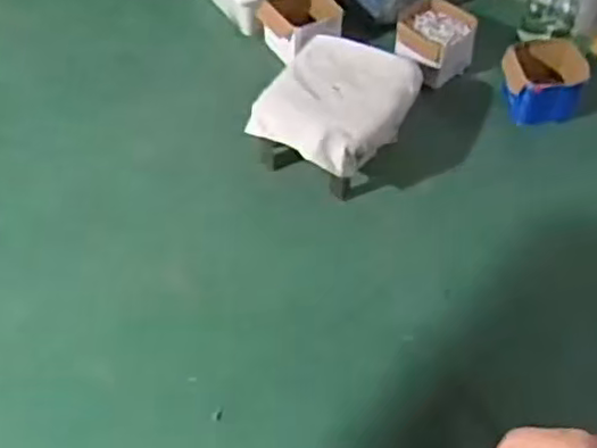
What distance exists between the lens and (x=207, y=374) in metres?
1.231

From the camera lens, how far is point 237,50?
1.784 m

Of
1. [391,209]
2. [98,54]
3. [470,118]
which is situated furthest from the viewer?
[98,54]

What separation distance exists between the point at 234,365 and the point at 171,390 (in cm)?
10.9

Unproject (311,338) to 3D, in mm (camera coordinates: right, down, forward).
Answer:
(20, 184, 1222)

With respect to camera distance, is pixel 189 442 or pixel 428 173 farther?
pixel 428 173

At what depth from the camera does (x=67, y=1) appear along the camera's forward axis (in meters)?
1.890

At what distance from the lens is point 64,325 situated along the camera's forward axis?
1335 millimetres

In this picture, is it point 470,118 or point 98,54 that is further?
point 98,54

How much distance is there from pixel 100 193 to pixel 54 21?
57.9 centimetres

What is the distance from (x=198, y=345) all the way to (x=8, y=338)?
0.338 m

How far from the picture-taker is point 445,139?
1.574 metres

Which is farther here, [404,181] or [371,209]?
[404,181]

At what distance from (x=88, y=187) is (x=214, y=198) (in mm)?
269

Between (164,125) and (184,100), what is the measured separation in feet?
0.293

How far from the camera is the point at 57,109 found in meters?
1.683

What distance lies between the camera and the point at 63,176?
1.557 metres

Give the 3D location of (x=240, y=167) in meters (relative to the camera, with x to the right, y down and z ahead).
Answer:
(-0.118, -0.114, 1.538)

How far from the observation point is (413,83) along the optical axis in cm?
143.6

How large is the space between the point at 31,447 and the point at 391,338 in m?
0.600

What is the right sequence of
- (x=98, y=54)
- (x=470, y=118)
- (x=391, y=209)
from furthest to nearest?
(x=98, y=54) > (x=470, y=118) > (x=391, y=209)

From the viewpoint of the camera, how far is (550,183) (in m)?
1.421

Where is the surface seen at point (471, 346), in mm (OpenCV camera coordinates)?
(302, 213, 1322)
